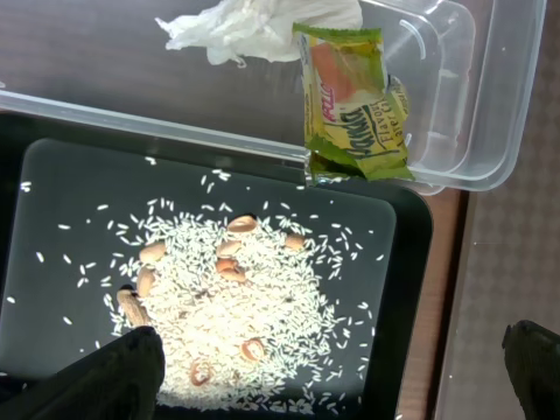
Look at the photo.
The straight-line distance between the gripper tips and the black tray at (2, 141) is 23.3 cm.
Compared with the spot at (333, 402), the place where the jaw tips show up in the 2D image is higher.
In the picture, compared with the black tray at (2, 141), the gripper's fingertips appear lower.
